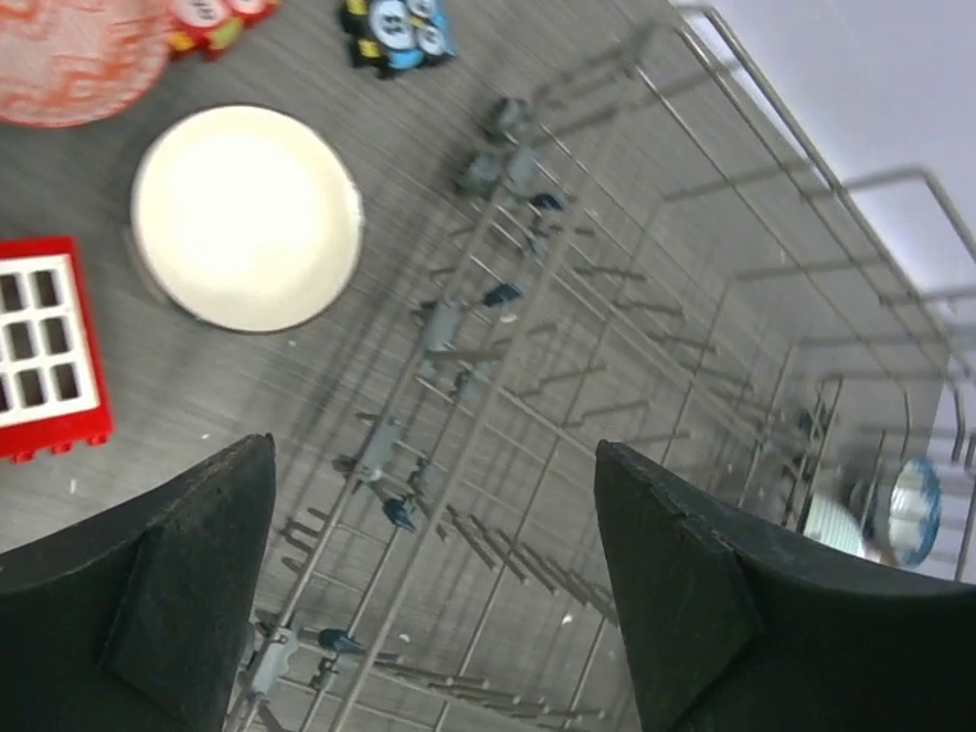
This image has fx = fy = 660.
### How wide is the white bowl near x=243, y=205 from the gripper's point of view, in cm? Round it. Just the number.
11

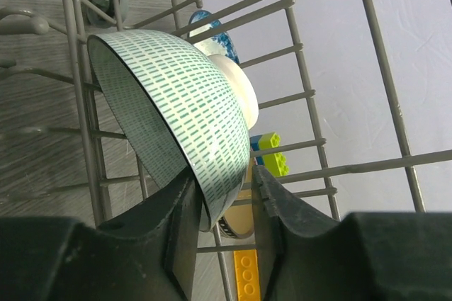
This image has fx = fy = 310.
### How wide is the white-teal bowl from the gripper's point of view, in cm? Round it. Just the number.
9

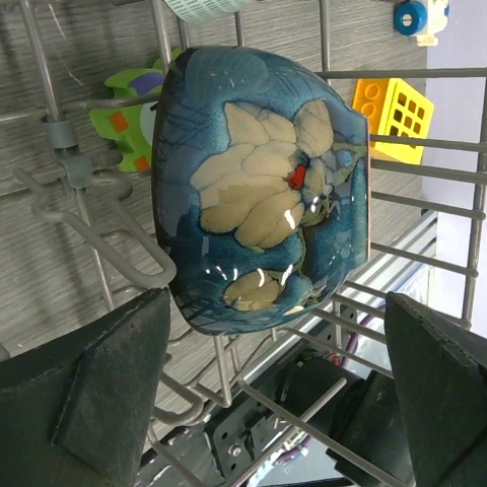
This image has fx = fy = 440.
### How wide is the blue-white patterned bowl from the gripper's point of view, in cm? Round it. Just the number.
7

